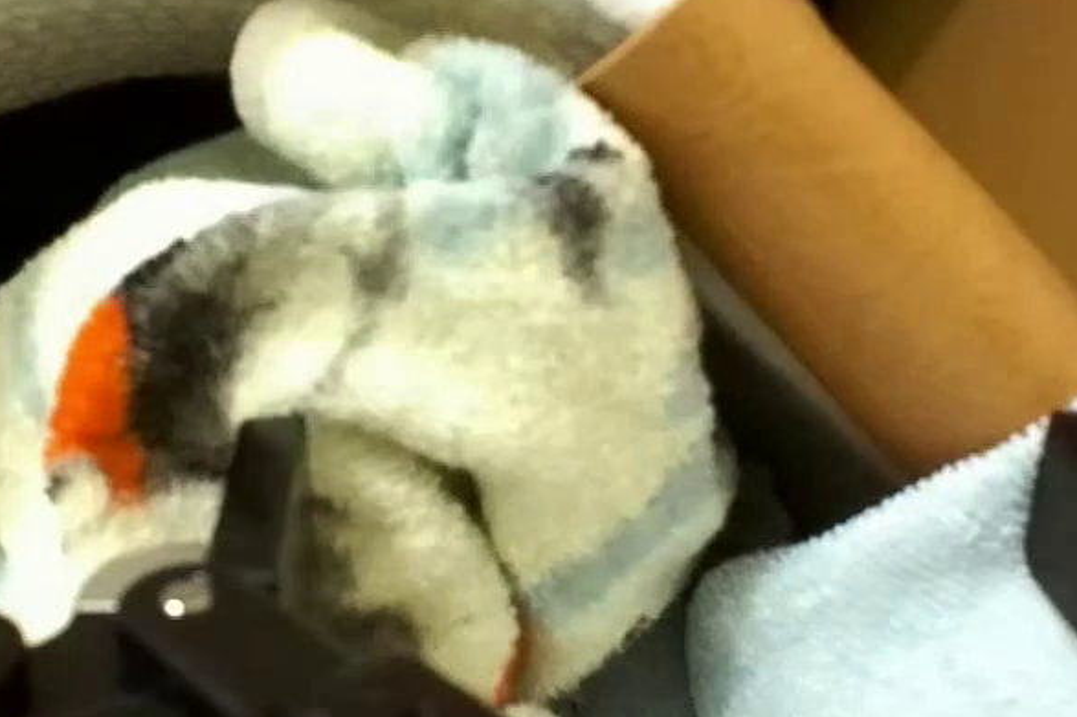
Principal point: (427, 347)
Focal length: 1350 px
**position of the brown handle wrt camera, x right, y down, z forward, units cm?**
[4.7, -1.5, 15.3]

